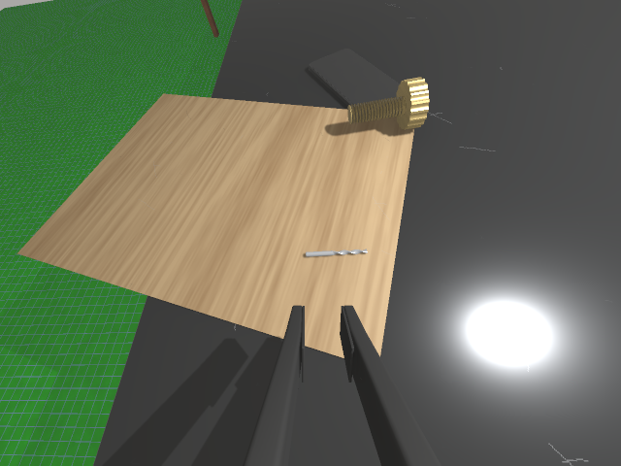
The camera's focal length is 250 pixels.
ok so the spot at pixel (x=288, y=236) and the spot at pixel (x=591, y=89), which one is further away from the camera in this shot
the spot at pixel (x=591, y=89)
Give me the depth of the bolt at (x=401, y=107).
0.26 m
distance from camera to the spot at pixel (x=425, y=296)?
0.19 m
